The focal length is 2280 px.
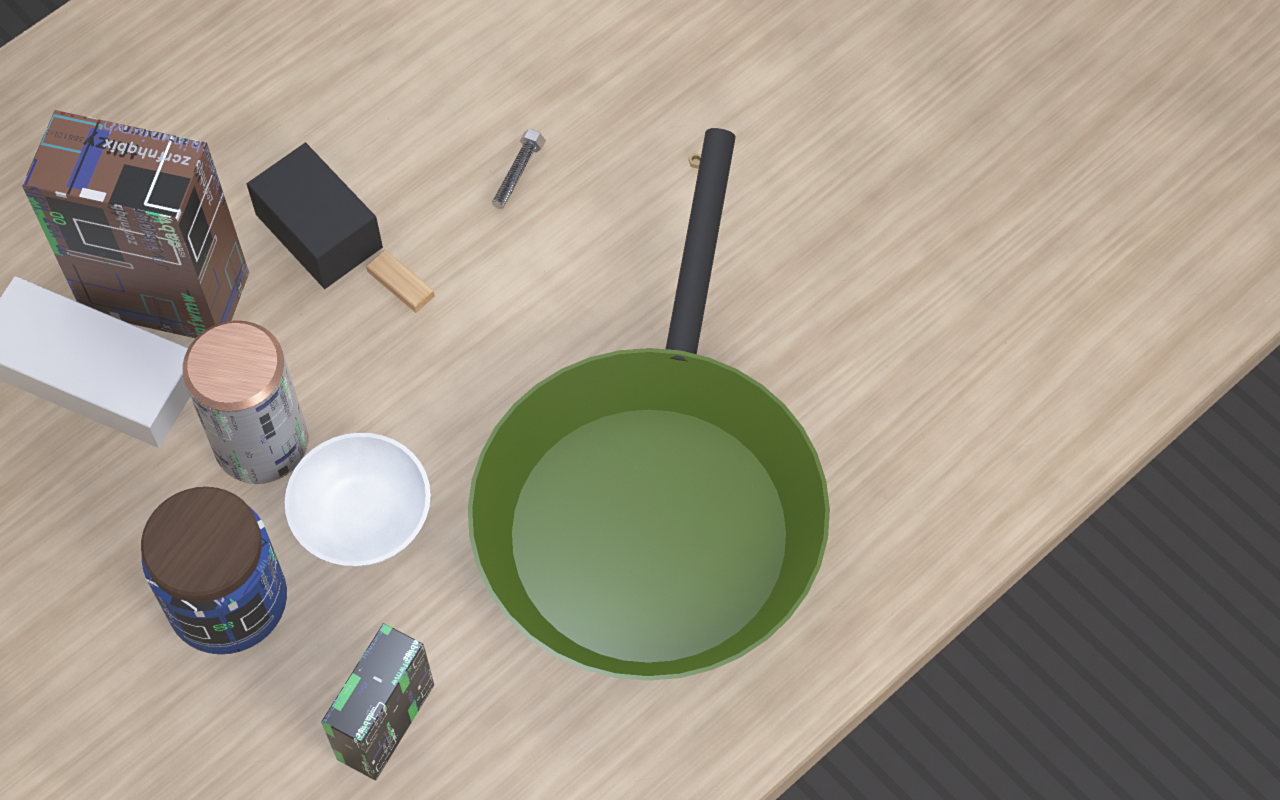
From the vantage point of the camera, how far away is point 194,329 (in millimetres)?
1608

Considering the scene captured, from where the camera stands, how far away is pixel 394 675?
1.426m

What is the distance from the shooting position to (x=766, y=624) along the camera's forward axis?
4.889ft

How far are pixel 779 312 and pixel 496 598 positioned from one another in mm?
307

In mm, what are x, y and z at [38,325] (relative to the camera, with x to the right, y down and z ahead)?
(-419, -52, 1589)

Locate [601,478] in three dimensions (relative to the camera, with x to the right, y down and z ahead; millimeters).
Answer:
(-26, 54, 1567)

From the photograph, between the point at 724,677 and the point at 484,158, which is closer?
the point at 724,677

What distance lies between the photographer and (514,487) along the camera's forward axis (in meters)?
1.558

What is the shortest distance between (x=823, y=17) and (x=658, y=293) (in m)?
0.271

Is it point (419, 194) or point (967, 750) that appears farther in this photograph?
point (967, 750)

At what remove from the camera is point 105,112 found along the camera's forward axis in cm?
170.8

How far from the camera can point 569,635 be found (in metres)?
1.517

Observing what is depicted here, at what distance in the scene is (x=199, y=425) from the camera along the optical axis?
5.223 ft

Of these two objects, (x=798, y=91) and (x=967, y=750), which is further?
(x=967, y=750)

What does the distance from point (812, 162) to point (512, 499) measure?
0.349m

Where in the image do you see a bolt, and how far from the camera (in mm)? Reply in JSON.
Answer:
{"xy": [518, 166], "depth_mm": 1671}

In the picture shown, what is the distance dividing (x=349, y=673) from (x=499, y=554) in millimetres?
126

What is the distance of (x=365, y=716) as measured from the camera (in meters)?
1.414
